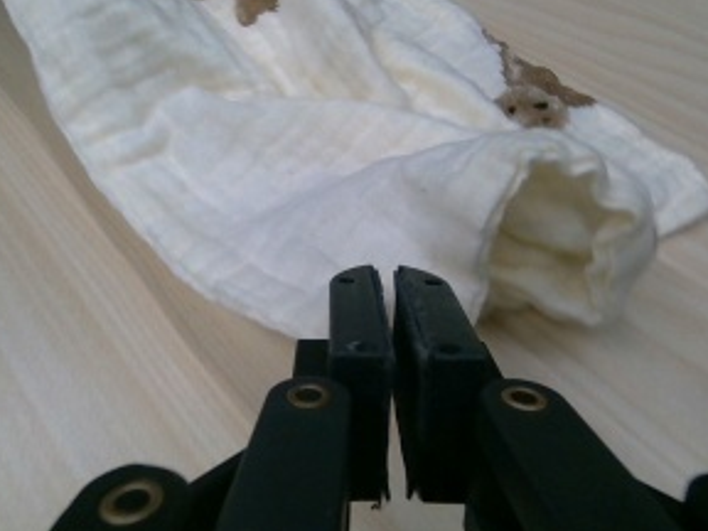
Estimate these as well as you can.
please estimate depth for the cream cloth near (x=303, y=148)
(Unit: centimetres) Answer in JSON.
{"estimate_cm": 16.8}

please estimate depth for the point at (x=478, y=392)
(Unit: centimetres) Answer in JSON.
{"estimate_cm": 7.2}

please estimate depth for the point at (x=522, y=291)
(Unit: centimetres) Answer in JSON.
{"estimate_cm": 14.3}

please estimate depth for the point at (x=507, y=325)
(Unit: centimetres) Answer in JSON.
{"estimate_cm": 15.9}

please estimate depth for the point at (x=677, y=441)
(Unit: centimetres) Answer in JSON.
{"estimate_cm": 14.1}

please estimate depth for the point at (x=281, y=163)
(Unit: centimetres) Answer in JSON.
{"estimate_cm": 16.7}

